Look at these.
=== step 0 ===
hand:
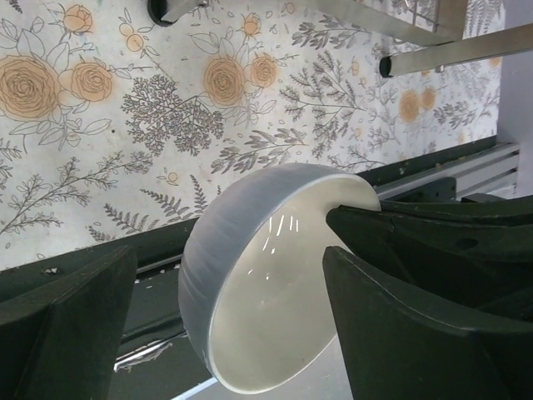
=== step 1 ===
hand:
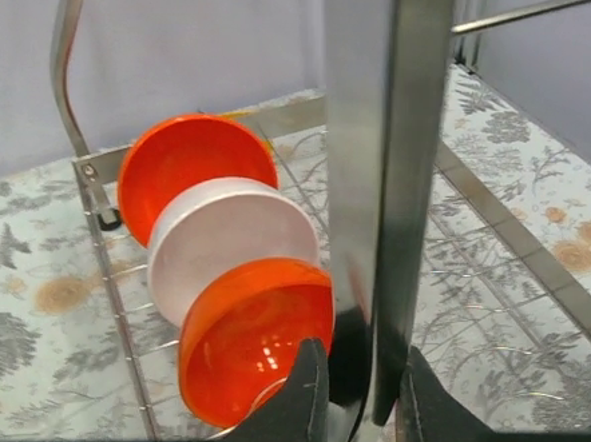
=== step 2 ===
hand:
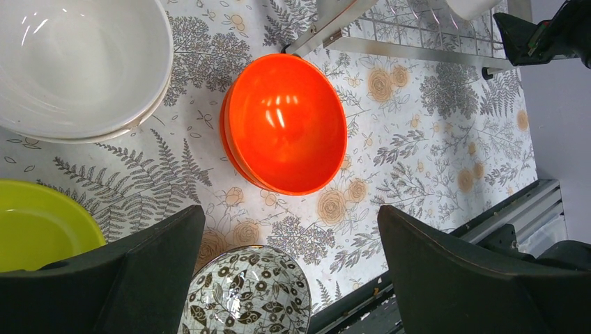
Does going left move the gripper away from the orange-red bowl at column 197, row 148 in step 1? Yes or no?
No.
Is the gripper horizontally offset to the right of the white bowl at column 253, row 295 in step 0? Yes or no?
No.
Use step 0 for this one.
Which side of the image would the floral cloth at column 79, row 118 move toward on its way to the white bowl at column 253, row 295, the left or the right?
right
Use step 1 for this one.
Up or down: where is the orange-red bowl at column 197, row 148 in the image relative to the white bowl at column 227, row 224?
up
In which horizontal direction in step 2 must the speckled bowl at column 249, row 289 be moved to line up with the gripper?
right
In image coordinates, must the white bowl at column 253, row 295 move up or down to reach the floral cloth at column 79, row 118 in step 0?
up
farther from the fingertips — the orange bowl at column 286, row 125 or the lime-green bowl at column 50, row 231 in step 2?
lime-green bowl
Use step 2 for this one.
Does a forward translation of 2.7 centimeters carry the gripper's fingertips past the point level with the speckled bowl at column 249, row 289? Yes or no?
Yes.
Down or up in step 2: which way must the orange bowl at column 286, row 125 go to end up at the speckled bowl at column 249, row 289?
down
